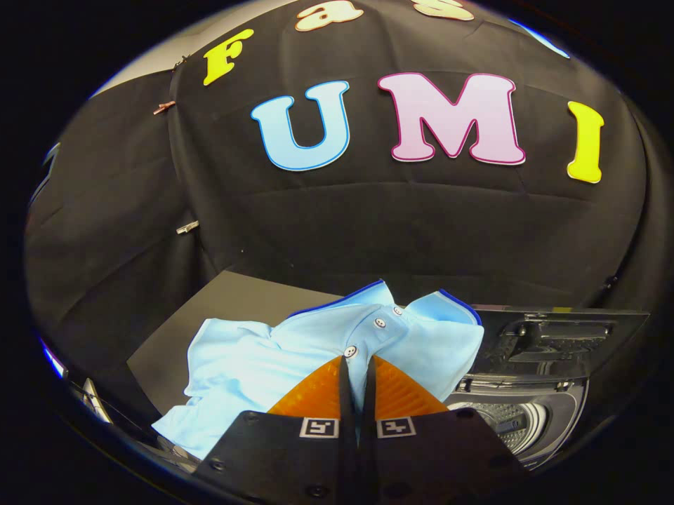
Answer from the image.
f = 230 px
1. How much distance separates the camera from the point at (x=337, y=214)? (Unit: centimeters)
72.5 centimeters
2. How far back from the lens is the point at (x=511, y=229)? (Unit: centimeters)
52.1 centimeters
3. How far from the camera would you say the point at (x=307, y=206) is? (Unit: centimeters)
74.2 centimeters
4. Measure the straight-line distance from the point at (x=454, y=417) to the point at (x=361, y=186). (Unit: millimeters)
655 millimeters
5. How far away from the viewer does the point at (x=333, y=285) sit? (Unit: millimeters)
931 millimeters
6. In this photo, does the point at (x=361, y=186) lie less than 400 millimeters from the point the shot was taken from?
No
